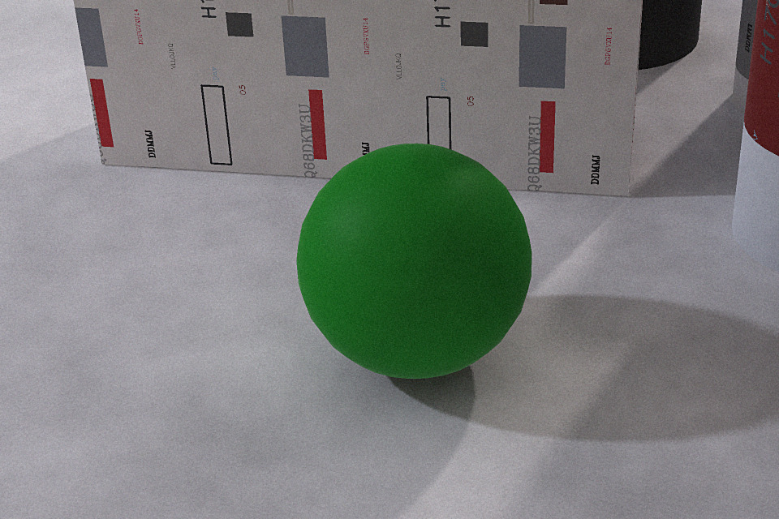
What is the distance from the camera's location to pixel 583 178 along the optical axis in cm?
47.4

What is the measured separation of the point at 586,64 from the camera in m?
0.45

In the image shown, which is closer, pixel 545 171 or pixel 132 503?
pixel 132 503

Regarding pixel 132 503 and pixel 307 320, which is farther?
pixel 307 320

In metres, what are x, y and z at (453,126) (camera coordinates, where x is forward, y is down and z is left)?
(0.472, -0.047, -0.022)

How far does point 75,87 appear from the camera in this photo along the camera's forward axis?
569 mm

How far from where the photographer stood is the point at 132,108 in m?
0.49

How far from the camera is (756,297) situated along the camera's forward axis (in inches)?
16.55

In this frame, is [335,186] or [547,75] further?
[547,75]

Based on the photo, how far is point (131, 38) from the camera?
478 mm

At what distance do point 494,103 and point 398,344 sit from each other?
0.442 feet

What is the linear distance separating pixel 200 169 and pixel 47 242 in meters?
0.07

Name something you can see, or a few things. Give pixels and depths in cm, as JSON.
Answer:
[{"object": "ball", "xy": [414, 261], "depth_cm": 35.0}]

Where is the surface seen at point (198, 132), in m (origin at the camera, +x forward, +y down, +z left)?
(0.493, -0.047, 0.070)

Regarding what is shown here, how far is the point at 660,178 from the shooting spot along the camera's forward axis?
0.48 meters

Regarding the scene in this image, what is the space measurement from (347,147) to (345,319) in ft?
0.45

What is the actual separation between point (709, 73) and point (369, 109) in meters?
0.16

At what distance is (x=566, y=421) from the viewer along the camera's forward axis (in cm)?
37.3
